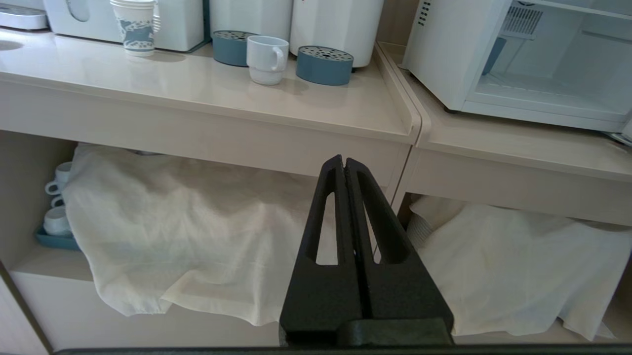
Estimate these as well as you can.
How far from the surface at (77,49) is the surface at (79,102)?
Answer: 20.0 cm
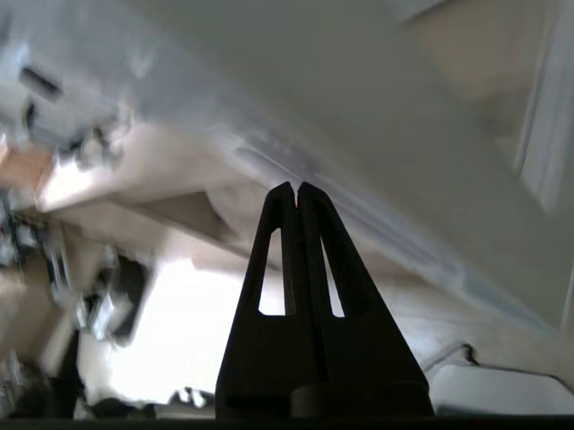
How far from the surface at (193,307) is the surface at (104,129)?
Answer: 115.3 cm
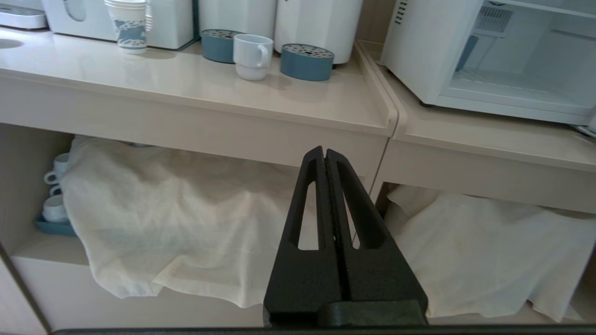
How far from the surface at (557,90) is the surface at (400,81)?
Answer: 33.7 cm
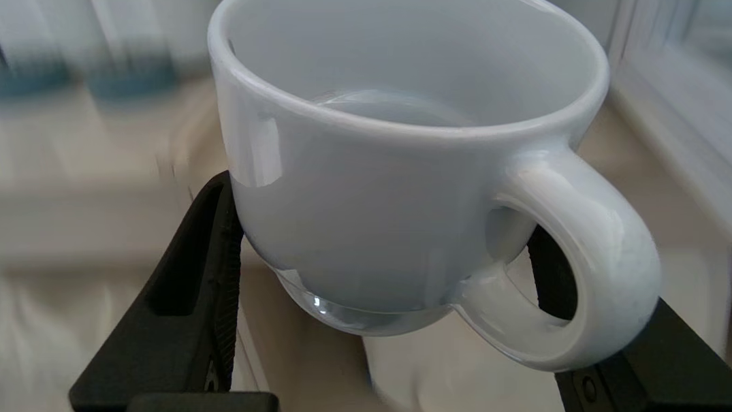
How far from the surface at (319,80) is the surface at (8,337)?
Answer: 86.6 cm
